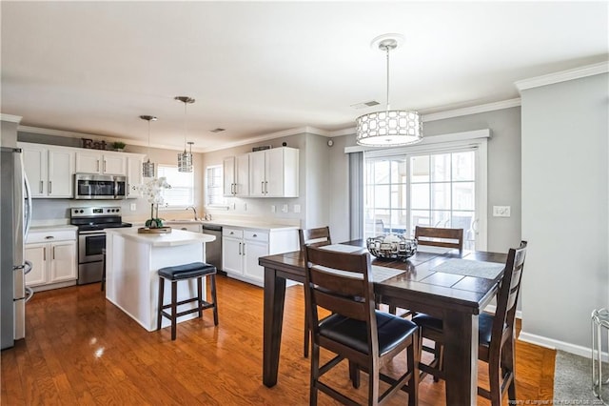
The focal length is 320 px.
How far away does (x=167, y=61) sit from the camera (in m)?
2.46

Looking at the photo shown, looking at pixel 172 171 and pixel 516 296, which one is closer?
pixel 516 296

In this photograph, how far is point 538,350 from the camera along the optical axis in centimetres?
271

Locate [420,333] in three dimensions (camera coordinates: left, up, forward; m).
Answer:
(-0.69, -0.77, 1.89)

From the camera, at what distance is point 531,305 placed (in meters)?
2.88

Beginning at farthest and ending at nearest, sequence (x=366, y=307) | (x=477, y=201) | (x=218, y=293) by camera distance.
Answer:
(x=218, y=293) → (x=477, y=201) → (x=366, y=307)

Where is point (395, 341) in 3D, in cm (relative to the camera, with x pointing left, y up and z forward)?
(-48, -73, 167)

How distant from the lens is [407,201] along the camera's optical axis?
4188 mm

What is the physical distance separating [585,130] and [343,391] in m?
2.77

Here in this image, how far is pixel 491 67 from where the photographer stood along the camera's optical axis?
2.56m

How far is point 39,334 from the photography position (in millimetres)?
2951

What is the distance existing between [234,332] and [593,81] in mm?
3754

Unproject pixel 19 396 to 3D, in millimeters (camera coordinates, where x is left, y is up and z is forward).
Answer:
(1825, -1240, 2039)

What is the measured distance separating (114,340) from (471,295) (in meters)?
2.95

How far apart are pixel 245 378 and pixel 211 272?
122 cm

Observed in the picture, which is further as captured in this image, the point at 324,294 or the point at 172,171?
the point at 172,171

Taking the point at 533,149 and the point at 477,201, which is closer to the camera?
the point at 533,149

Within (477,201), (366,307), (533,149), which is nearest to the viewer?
(366,307)

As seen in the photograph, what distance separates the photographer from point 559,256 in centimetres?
271

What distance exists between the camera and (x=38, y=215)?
4.72 meters

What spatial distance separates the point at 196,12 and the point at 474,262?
7.58 ft

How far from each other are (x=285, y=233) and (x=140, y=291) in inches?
78.5

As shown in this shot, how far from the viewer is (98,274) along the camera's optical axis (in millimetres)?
4730
